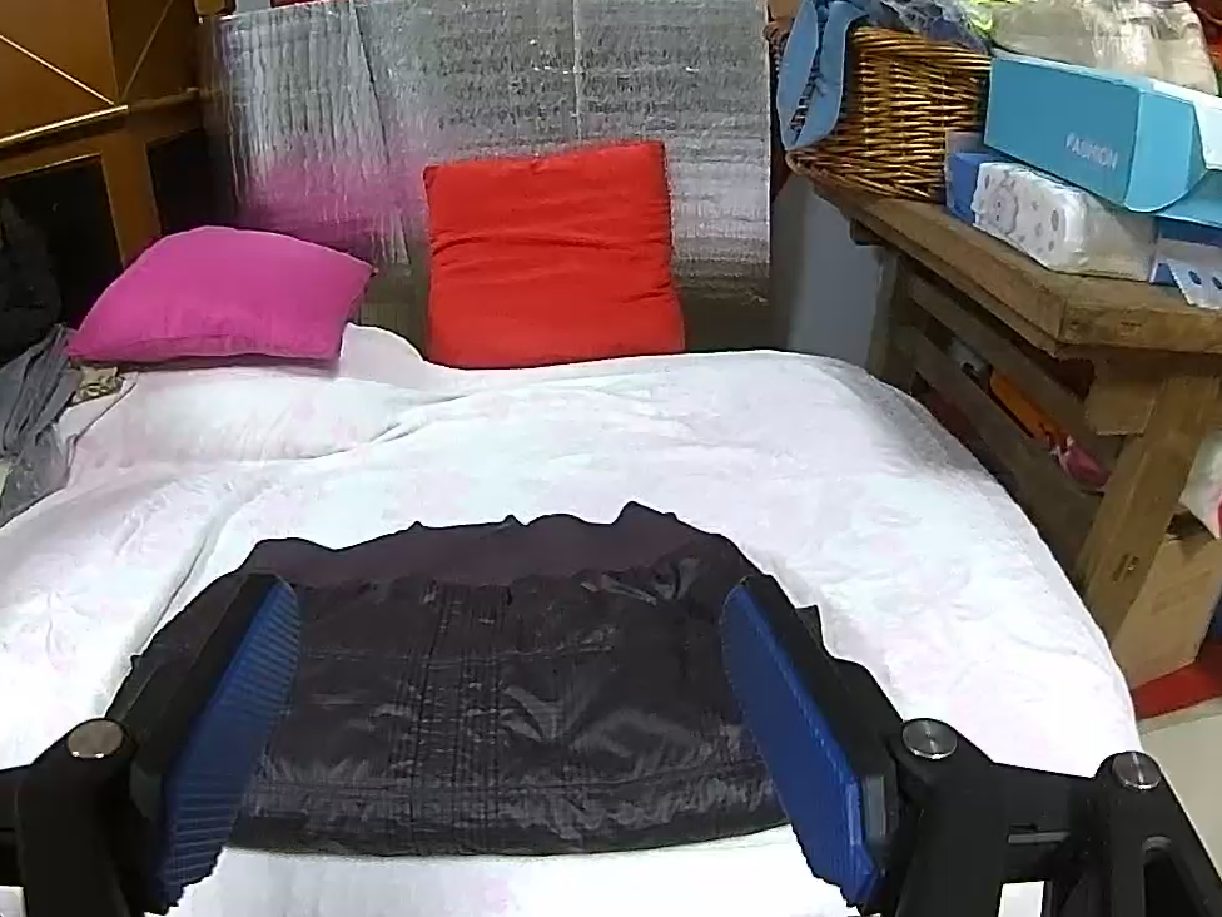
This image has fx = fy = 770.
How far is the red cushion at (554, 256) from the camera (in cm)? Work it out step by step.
Physical size ≈ 40.5 cm
Edges: (426, 270), (671, 245)
Size in pixels = √((671 − 426)² + (270 − 245)²) = 246 px
Depth = focal length × physical size / size in pixels = 770 × 40.5 / 246 = 126.8 cm
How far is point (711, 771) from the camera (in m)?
0.424
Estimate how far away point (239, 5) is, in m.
1.324
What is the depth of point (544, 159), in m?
1.289
